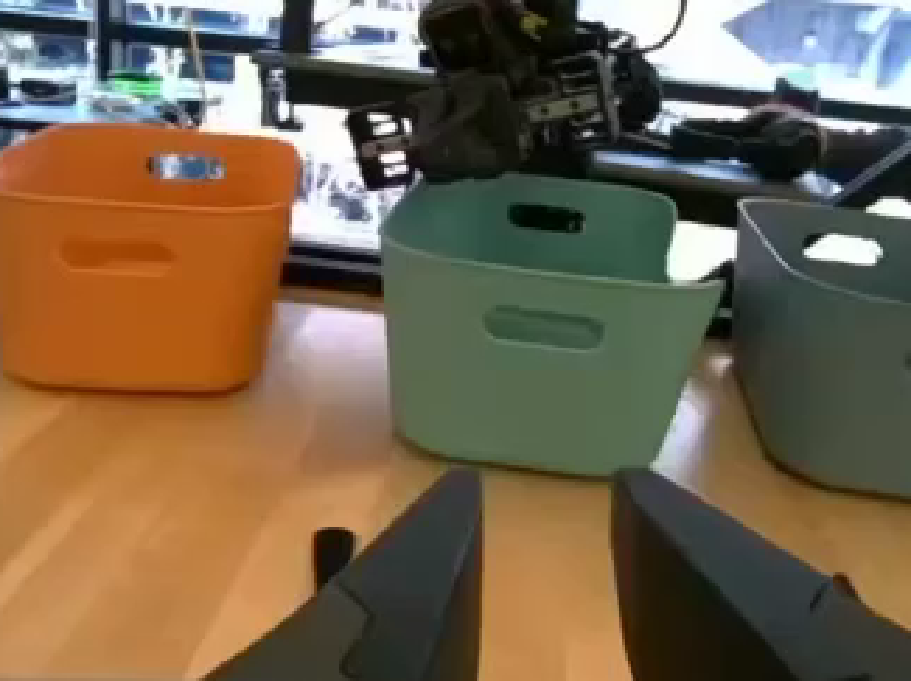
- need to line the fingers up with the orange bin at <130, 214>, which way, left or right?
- Left, no doubt.
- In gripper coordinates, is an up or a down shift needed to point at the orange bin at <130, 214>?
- The gripper should go down.
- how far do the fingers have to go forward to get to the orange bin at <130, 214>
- 39.6 centimetres more.
